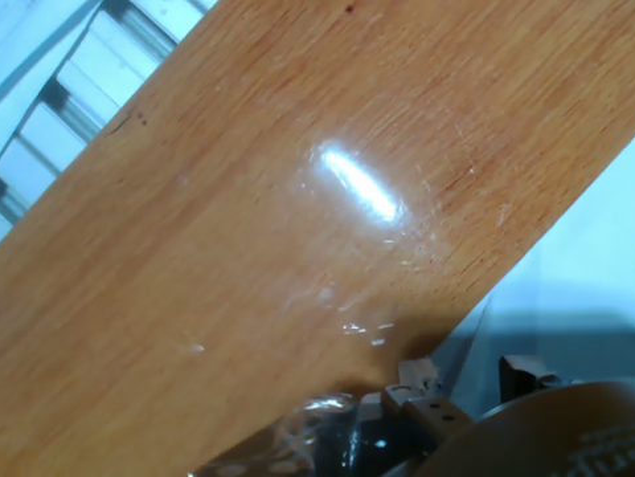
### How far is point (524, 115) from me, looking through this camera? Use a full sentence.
Point (524, 115) has a depth from the camera of 234 millimeters.

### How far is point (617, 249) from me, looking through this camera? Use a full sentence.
Point (617, 249) has a depth from the camera of 226 millimeters.

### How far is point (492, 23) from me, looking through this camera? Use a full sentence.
Point (492, 23) has a depth from the camera of 237 millimeters.

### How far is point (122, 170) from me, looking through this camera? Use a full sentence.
Point (122, 170) has a depth from the camera of 251 millimeters.

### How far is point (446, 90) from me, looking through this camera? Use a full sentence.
Point (446, 90) has a depth from the camera of 238 millimeters.

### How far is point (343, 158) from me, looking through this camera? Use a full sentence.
Point (343, 158) has a depth from the camera of 241 millimeters.

